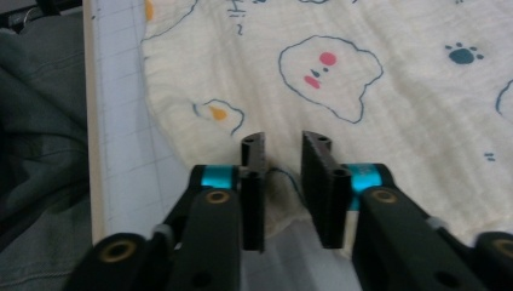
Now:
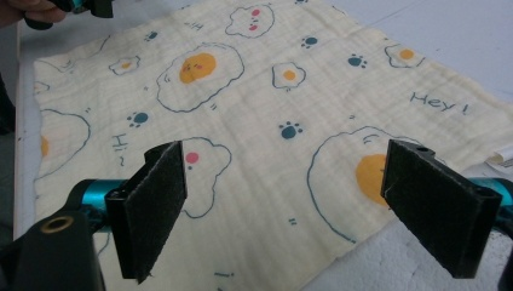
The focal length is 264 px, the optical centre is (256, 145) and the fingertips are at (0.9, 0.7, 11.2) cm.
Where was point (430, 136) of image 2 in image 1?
out of view
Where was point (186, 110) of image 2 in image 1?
[317, 1]
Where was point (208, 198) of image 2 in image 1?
[354, 109]
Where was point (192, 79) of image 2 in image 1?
out of view
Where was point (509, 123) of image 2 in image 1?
out of view
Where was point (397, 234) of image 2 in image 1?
out of view
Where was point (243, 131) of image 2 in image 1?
[401, 38]
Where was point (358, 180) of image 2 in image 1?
out of view
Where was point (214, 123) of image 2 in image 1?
[355, 21]
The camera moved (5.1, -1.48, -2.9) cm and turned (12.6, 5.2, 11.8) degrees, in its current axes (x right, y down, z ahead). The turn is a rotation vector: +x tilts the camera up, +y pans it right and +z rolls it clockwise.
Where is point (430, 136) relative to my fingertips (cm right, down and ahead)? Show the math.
Same point in image 1: out of view, so can't triangulate
Depth ~ 15.9 cm
Right of the camera = (x - centre x) * depth / focal length = (430 - 256) * 15.9 / 264 = 10.5 cm
Down from the camera = (y - centre y) * depth / focal length = (136 - 145) * 15.9 / 264 = -0.5 cm
Offset = (right, down, depth) - fingertips = (10.5, -0.5, 15.9) - (0.9, 0.7, 11.2) = (9.6, -1.2, 4.7) cm
Between the fingers? no
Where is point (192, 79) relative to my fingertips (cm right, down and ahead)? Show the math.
Same point in image 1: out of view, so can't triangulate
Depth ~ 22.3 cm
Right of the camera = (x - centre x) * depth / focal length = (192 - 256) * 22.3 / 264 = -5.4 cm
Down from the camera = (y - centre y) * depth / focal length = (79 - 145) * 22.3 / 264 = -5.6 cm
Offset = (right, down, depth) - fingertips = (-5.4, -5.6, 22.3) - (0.9, 0.7, 11.2) = (-6.3, -6.3, 11.1) cm
Between the fingers? no
